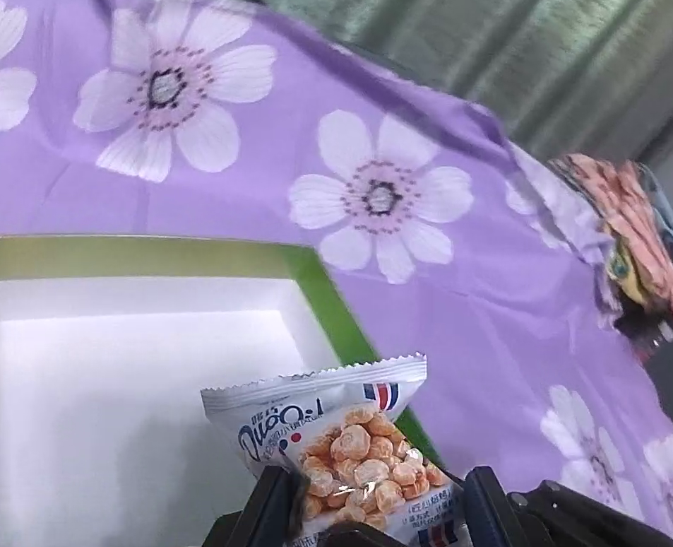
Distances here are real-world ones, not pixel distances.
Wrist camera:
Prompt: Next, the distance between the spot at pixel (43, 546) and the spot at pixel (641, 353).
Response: About 90.8cm, straight-line.

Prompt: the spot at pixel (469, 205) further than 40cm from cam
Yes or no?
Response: Yes

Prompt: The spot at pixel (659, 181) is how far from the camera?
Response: That's 117.1cm.

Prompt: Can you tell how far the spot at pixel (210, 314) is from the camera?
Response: Roughly 32.8cm from the viewpoint.

